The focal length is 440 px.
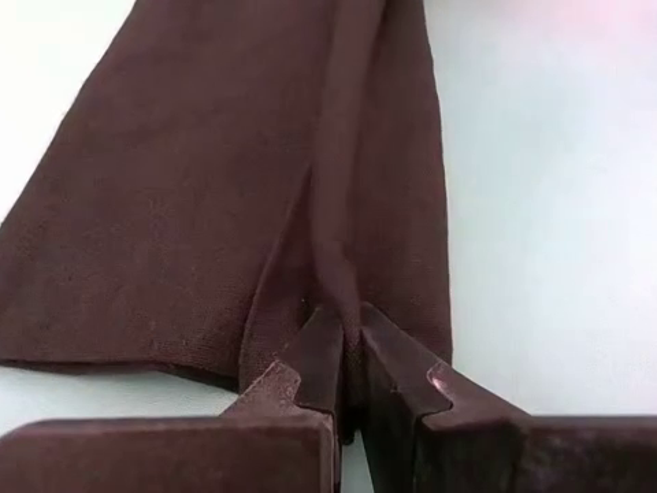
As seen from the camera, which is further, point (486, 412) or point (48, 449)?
point (486, 412)

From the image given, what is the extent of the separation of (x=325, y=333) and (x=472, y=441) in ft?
0.15

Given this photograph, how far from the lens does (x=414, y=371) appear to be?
0.07 m

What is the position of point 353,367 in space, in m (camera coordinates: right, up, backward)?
(0.005, -0.025, -0.090)

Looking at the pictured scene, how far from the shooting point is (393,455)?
2.80 inches

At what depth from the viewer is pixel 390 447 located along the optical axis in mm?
72

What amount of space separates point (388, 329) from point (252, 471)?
0.06 metres

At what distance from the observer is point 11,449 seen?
0.03m

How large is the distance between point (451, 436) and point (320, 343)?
3.5cm

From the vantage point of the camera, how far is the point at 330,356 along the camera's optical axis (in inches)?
3.02

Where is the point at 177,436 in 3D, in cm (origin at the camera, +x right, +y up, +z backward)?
(-1.2, -1.5, -3.4)

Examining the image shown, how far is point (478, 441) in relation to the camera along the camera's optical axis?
1.75 inches

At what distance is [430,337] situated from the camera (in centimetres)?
11.4

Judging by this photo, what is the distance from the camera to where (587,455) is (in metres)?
0.04
